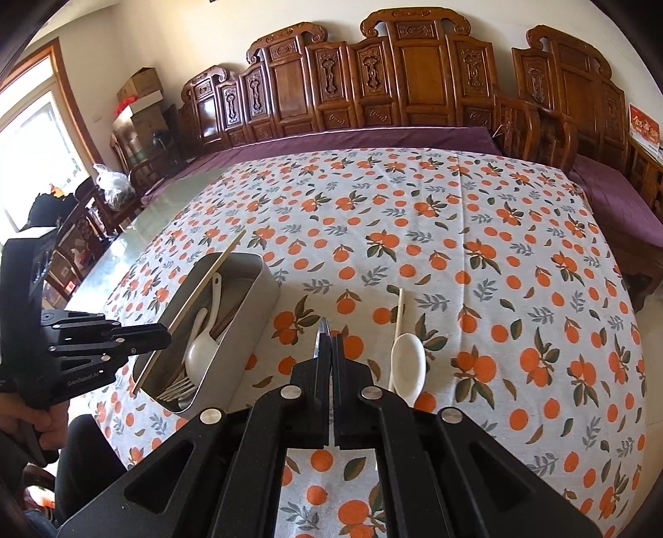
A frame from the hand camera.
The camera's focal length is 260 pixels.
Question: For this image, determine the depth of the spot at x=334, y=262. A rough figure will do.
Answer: 342 mm.

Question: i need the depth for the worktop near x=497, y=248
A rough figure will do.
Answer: 292 mm.

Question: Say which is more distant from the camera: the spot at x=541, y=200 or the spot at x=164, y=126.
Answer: The spot at x=164, y=126.

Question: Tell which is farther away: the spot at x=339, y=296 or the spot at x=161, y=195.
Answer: The spot at x=161, y=195.

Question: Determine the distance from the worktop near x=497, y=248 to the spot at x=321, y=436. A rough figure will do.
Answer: 335 mm.

